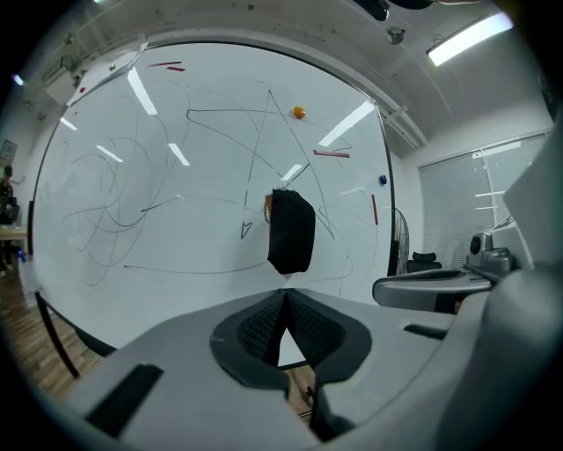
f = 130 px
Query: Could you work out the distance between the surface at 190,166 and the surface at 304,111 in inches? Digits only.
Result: 10.4
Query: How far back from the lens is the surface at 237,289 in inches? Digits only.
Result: 8.0
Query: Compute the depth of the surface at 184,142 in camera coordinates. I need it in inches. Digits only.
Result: 7.0
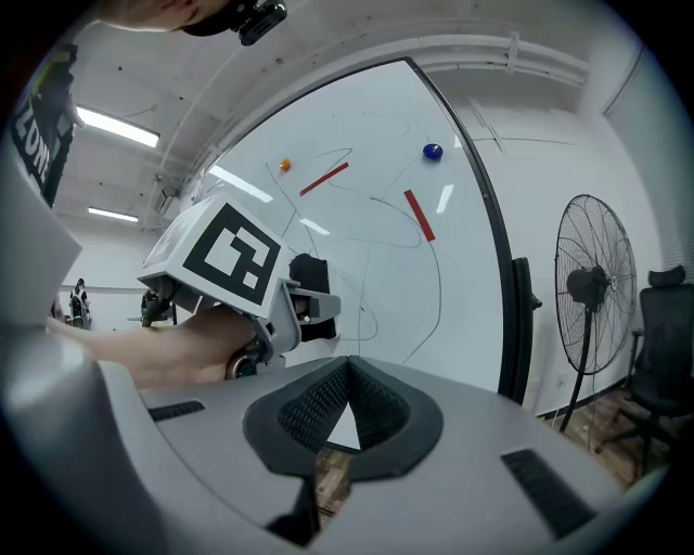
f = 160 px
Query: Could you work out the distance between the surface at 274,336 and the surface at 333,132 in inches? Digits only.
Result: 14.9
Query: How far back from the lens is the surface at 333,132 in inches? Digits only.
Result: 10.8
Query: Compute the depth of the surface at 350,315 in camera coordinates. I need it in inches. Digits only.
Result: 9.2
